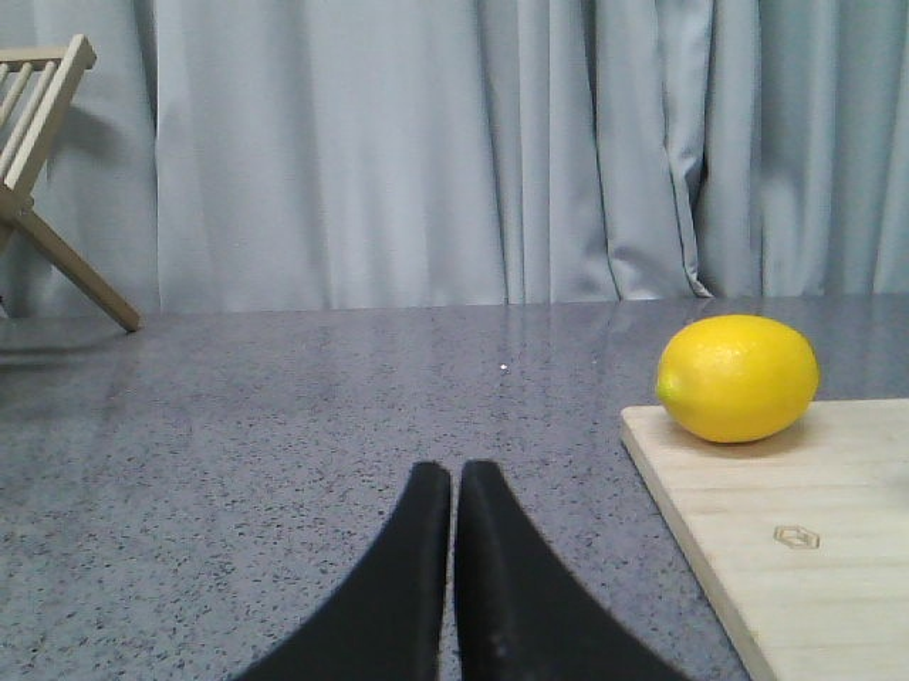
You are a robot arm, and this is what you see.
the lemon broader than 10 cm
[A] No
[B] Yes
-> [A] No
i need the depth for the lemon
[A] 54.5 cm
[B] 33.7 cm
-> [B] 33.7 cm
